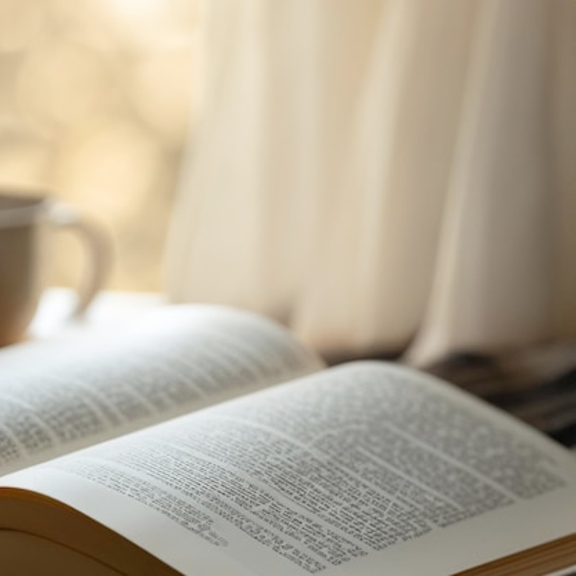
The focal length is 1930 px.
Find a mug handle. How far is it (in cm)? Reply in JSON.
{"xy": [91, 249], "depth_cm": 81.9}
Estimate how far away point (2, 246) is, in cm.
74.6
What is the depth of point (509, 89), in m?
0.808
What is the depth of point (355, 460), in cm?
61.9
